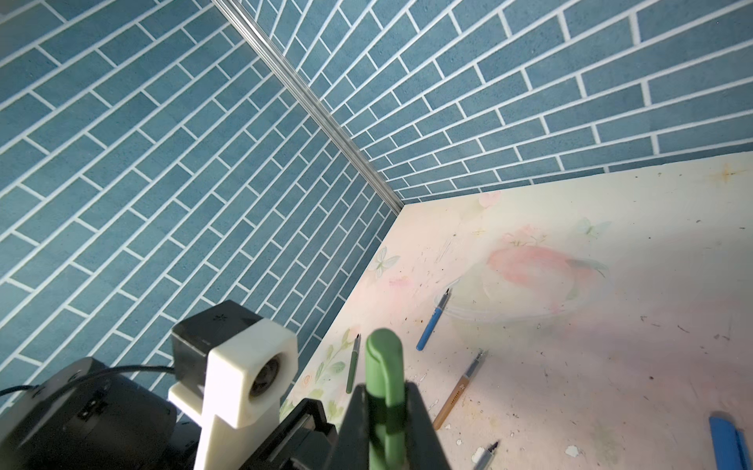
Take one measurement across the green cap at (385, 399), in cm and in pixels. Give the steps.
Real size ≈ 1.1 cm
Opposite edges: (369, 400), (405, 398)
Size in pixels = √((405 − 369)² + (400 − 398)²) = 36 px
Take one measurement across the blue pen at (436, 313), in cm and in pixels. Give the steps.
Real size ≈ 12.3 cm
Opposite edges: (418, 350), (449, 288)
Size in pixels = √((449 − 418)² + (350 − 288)²) = 69 px
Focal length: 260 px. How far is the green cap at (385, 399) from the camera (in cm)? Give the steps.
Depth = focal length × real size / size in pixels = 260 × 1.1 / 36 = 7.9 cm
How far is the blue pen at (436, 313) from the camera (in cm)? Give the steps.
Depth = focal length × real size / size in pixels = 260 × 12.3 / 69 = 46.3 cm
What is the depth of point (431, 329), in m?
0.489
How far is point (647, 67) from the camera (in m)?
0.330
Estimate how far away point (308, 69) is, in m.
0.653
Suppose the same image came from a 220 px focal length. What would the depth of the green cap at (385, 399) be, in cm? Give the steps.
Depth = focal length × real size / size in pixels = 220 × 1.1 / 36 = 6.7 cm
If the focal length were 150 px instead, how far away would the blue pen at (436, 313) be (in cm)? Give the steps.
Depth = focal length × real size / size in pixels = 150 × 12.3 / 69 = 26.7 cm
